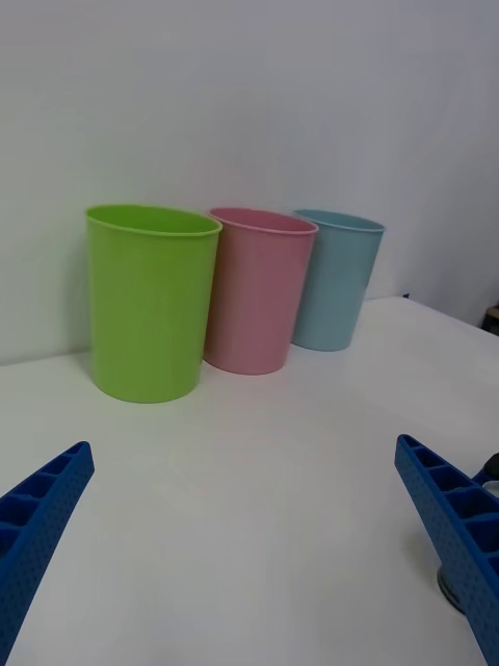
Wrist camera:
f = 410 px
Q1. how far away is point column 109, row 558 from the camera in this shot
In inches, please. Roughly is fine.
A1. ~13 in

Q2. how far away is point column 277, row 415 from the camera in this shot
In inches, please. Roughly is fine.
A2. ~20 in

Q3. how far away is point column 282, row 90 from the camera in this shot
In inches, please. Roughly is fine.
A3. ~24 in

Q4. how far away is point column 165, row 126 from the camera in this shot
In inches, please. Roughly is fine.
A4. ~21 in

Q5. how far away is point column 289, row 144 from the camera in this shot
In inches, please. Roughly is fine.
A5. ~26 in

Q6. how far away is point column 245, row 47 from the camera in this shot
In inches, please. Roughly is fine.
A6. ~21 in

